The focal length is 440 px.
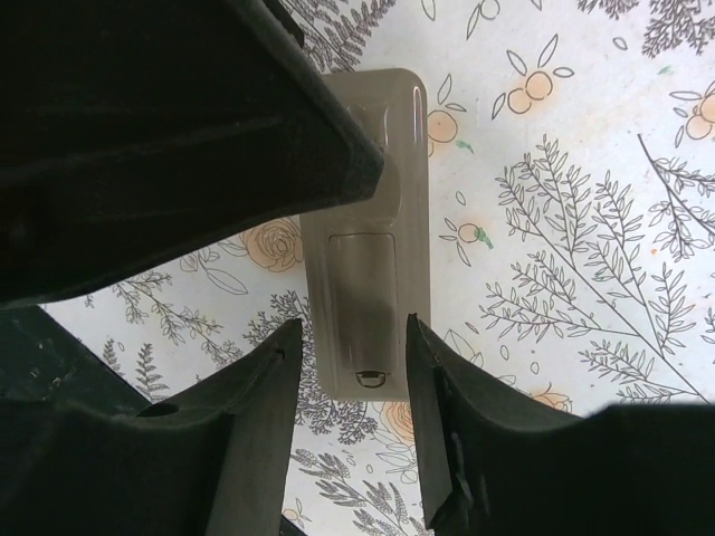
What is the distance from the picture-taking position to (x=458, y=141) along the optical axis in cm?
16.5

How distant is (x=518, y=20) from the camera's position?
14.9 cm

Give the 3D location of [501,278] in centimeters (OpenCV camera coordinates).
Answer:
(5.9, 0.2, 18.1)

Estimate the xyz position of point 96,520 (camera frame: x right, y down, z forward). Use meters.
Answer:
(-0.024, 0.022, 0.039)

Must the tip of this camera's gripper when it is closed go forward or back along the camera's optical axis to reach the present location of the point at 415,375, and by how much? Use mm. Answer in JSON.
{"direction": "back", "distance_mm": 26}

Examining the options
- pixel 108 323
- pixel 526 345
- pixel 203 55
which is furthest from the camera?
pixel 108 323

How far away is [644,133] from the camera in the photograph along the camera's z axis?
15.6cm

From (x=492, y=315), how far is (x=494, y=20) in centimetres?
11.2

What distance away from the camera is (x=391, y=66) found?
0.159 meters

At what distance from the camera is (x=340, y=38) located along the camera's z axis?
0.158m

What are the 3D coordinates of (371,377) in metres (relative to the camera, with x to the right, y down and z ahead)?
(0.006, 0.043, 0.180)

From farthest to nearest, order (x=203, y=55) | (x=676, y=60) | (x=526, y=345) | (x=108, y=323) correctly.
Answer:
(x=108, y=323) > (x=526, y=345) > (x=676, y=60) > (x=203, y=55)

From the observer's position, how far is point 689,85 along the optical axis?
0.150 meters

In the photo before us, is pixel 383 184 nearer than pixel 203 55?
No

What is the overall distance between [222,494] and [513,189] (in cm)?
14.7

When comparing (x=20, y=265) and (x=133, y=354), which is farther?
(x=133, y=354)

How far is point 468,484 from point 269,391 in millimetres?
46

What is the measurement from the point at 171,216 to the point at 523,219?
135mm

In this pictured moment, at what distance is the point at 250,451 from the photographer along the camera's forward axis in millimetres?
79

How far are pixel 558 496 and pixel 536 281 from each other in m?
0.147

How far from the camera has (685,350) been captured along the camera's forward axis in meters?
0.182

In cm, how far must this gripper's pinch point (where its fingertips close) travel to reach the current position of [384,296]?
2.3

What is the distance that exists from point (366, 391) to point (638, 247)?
122mm

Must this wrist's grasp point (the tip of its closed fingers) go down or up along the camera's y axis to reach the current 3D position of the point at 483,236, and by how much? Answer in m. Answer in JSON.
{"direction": "up", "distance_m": 0.034}

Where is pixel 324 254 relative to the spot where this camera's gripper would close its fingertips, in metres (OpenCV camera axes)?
(-0.011, -0.026, 0.015)

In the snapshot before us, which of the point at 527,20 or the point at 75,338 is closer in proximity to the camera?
the point at 527,20

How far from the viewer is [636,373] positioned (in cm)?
18.8
